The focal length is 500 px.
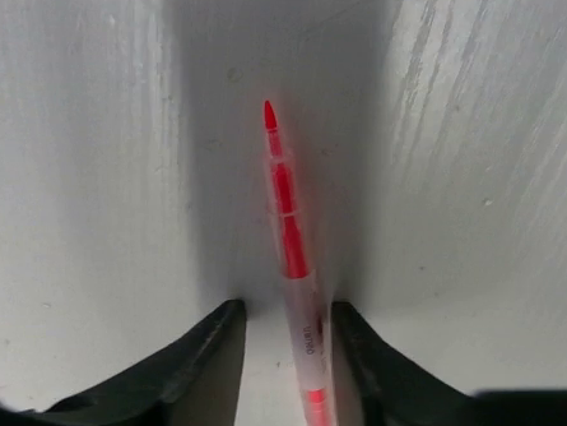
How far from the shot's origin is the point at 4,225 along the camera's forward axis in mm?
132

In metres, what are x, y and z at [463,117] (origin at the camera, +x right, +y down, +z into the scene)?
(0.039, -0.021, 0.109)

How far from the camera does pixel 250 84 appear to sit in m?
0.108

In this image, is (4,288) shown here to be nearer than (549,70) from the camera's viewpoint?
No

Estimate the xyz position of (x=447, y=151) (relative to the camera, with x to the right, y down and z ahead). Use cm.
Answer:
(3.8, -1.4, 11.4)

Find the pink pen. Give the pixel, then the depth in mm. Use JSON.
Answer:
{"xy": [292, 246], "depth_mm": 129}

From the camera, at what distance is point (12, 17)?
10.3cm

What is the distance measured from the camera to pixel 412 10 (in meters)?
0.098

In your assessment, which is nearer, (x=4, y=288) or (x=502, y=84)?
(x=502, y=84)

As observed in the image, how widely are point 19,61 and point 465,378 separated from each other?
0.153 metres

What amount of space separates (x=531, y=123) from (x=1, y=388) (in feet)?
0.611

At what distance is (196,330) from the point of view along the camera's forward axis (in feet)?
0.373

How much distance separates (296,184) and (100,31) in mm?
52

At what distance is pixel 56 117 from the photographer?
11.5 cm

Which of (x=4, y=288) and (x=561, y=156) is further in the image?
(x=4, y=288)

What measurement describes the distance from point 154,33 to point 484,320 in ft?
0.382

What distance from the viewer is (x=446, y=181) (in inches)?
4.66

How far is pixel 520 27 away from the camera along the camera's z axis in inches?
3.87

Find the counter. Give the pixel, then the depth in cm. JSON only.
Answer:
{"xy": [56, 195], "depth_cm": 12.6}
